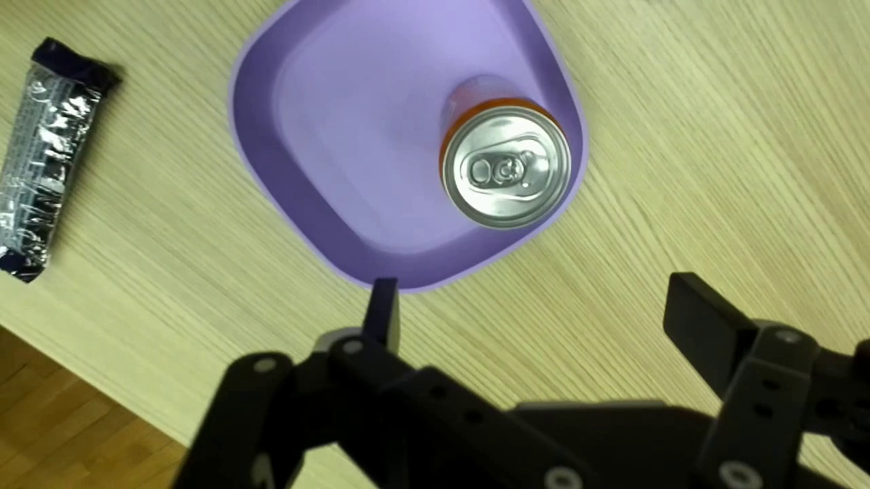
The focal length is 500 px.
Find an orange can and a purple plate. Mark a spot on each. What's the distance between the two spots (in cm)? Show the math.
Orange can: at (507, 166), depth ≈ 20.9 cm
Purple plate: at (353, 136), depth ≈ 31.1 cm
Gap in the image plane ≈ 8.9 cm
Depth gap = 31.1 - 20.9 = 10.2 cm
Total distance = √(gap in the image plane² + depth gap²) = √(8.9² + 10.2²) = 13.5 cm
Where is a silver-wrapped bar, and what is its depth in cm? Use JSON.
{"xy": [47, 164], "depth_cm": 30.3}
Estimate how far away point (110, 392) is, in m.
0.402
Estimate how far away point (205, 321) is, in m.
0.372
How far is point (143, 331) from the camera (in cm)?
37.6
